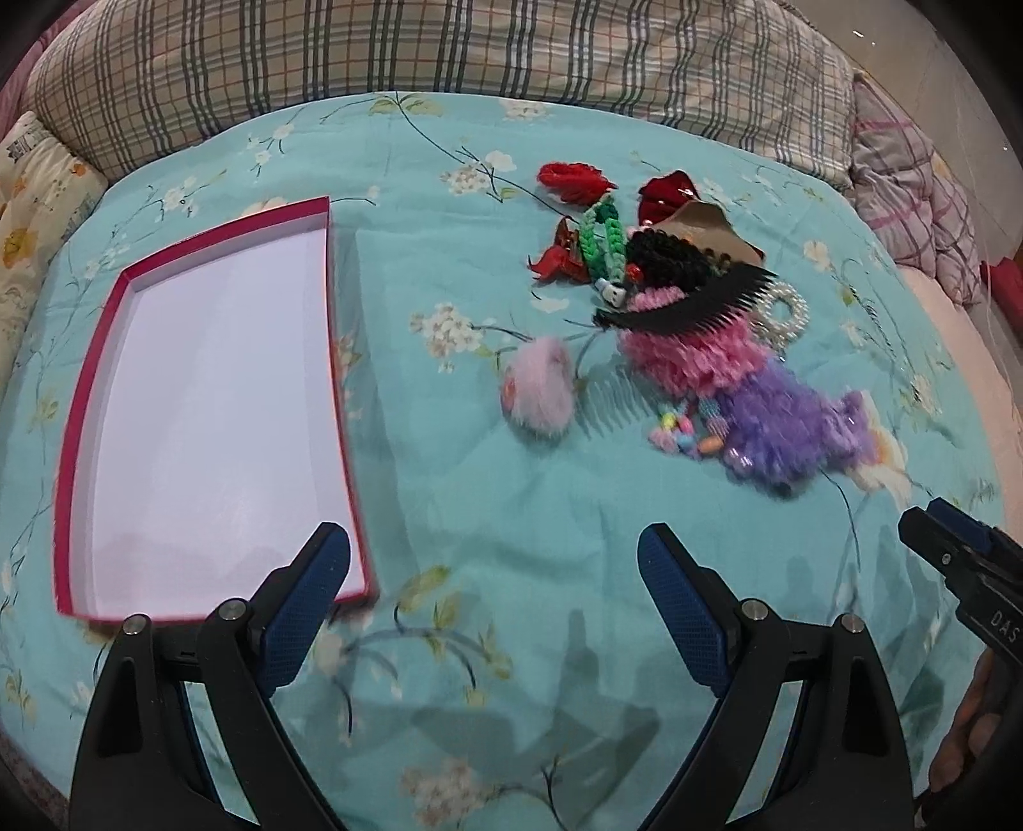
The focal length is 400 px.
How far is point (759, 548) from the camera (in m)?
0.160
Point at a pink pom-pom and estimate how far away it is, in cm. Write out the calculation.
Pixel: (541, 397)
Opposite edges: (538, 337), (538, 435)
Size in pixels = 435 − 337 = 98 px
Actual size ≈ 5.1 cm
Depth = focal length × actual size ÷ size in pixels = 400 × 5.1 ÷ 98 = 20.8 cm
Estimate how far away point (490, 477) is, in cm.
19.8
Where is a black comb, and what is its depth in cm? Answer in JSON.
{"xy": [691, 307], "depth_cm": 20.3}
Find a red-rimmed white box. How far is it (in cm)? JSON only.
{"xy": [211, 409], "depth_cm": 19.7}
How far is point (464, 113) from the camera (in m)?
0.330
